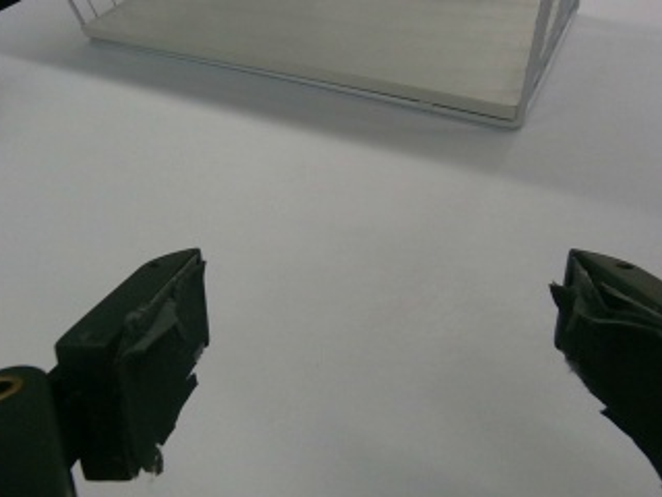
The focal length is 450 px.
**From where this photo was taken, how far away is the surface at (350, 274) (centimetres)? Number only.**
22

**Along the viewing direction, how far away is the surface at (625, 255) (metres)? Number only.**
0.20

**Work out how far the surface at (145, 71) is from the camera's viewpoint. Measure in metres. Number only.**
0.37

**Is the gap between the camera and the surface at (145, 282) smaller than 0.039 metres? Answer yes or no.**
No.

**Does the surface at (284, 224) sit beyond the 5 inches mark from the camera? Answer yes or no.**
Yes.

